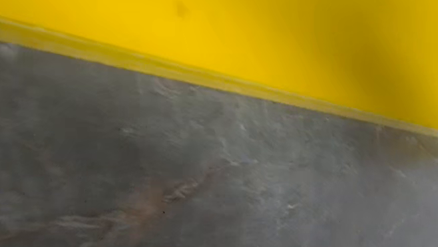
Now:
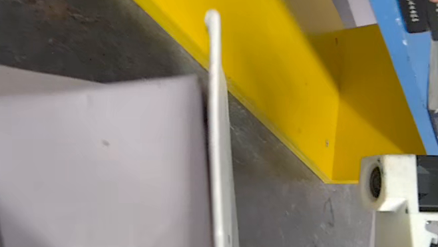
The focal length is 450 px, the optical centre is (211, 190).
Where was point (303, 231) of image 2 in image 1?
out of view
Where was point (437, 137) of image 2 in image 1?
out of view
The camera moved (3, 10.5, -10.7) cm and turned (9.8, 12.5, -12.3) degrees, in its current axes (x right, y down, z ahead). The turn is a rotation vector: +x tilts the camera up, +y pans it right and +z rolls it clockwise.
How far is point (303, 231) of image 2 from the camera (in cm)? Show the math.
In image 1: out of view, so can't triangulate
Depth ≈ 52.3 cm
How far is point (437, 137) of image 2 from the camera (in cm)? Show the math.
In image 1: out of view, so can't triangulate
Depth ≈ 38.6 cm
